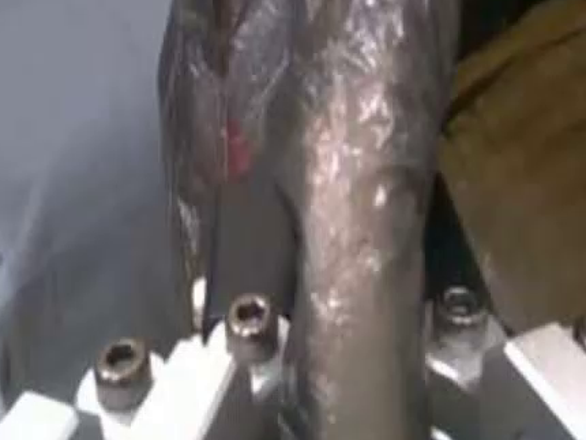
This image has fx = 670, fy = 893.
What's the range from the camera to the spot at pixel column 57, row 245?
36.9 cm
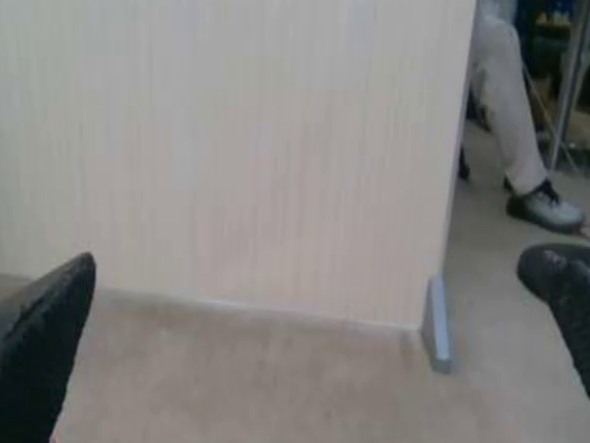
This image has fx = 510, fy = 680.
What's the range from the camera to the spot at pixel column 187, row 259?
117.7 cm
